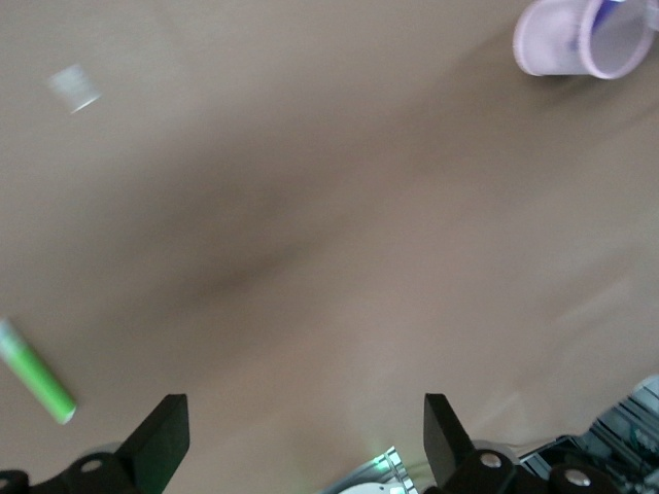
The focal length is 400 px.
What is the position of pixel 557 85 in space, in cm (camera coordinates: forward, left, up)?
(49.9, -28.4, 20.9)

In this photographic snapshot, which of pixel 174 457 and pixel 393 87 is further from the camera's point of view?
pixel 393 87

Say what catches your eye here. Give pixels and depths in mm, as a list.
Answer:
- green pen (36, 376): 411 mm

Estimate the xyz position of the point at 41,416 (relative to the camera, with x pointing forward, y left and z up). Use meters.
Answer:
(0.437, 0.322, -0.182)

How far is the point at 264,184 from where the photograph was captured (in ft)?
1.390

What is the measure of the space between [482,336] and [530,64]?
0.385 m

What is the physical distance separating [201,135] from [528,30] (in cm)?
36.6

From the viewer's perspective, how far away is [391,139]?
0.452 meters

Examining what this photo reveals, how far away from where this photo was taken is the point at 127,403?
0.466 meters

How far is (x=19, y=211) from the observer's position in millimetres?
357

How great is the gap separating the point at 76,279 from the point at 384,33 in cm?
39.8

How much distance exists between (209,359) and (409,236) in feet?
0.952

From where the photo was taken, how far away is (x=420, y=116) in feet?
1.486

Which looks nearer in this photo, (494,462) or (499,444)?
(494,462)

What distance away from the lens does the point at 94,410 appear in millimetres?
455

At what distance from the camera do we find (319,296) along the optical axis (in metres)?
0.499

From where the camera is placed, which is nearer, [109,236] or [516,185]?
[109,236]

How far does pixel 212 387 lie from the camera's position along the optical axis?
19.58 inches
